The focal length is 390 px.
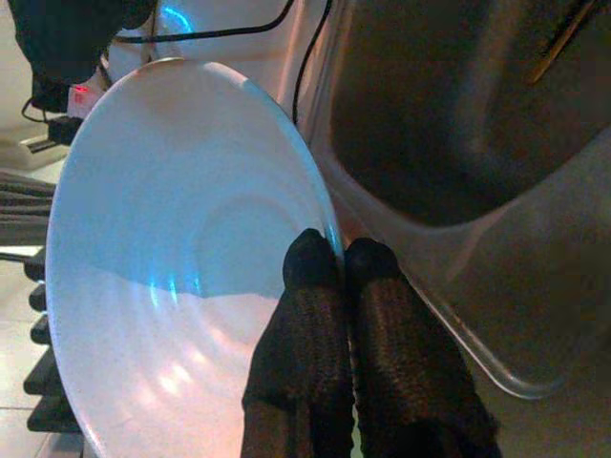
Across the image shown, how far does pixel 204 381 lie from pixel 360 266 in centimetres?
12.0

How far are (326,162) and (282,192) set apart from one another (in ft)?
0.825

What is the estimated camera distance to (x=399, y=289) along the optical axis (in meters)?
0.072

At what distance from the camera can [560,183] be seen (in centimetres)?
11.4

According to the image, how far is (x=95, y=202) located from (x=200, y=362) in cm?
8.7

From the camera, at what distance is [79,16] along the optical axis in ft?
0.317

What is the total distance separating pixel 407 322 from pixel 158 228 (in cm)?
14.7

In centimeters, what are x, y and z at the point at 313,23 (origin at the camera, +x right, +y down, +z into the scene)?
(0.9, -25.3, 45.6)

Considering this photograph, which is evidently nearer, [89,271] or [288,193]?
[288,193]

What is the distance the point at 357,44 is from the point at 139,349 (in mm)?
363

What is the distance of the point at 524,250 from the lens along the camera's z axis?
125 mm

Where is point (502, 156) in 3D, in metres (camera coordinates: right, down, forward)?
(0.187, -0.073, 0.362)

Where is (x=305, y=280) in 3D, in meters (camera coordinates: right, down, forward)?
(0.000, 0.009, 0.075)

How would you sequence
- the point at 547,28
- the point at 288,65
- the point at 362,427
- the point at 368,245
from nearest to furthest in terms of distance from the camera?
the point at 362,427 → the point at 368,245 → the point at 547,28 → the point at 288,65

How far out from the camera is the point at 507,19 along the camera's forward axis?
1.271 feet

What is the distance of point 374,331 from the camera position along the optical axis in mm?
66

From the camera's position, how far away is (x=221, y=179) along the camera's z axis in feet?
0.512

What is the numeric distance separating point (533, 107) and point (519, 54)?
0.068 metres

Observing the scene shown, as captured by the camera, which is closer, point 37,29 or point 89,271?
point 37,29

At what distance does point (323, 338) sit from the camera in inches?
2.52

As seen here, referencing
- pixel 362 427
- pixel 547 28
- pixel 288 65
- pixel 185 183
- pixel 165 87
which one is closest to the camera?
pixel 362 427

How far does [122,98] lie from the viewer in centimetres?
13.9

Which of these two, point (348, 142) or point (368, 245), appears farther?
point (348, 142)
